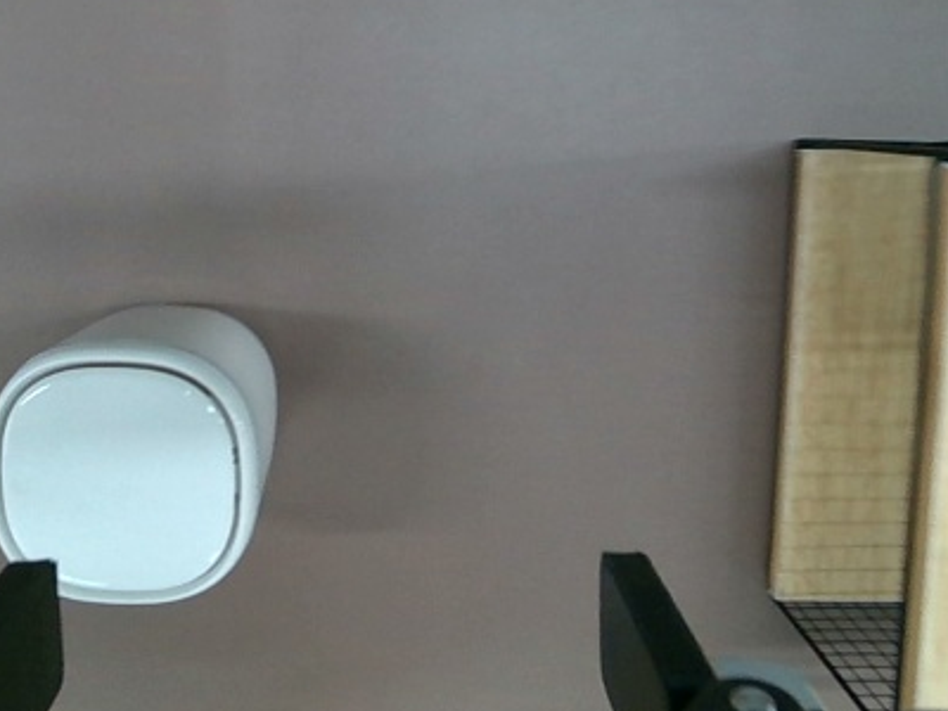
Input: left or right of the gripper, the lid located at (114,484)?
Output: left
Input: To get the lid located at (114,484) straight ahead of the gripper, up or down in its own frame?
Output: down
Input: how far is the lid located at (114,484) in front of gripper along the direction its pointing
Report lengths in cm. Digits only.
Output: 28.4
